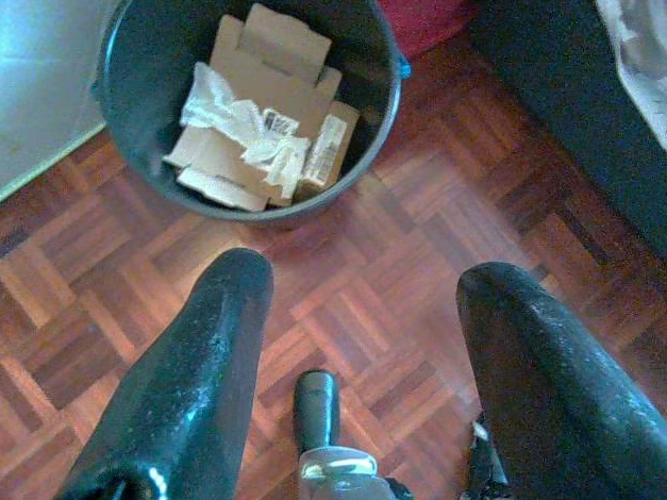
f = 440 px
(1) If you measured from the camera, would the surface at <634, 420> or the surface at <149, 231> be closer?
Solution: It looks like the surface at <634, 420> is nearer.
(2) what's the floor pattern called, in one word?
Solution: parquet
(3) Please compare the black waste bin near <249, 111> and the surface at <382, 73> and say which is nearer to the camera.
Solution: the surface at <382, 73>
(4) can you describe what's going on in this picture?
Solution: a robot gripper with two dark fingers is pointing down at a reddish-brown wooden floor. in front of it is a round dark bin holding brown cardboard and some crumpled white material. there's a dark object off to the right with something white and crinkled on it.
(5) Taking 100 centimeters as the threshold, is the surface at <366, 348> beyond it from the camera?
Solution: No.
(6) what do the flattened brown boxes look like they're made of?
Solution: they look like they're made of cardboard.
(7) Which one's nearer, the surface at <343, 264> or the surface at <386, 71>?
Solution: The surface at <386, 71>.
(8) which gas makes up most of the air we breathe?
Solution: nitrogen
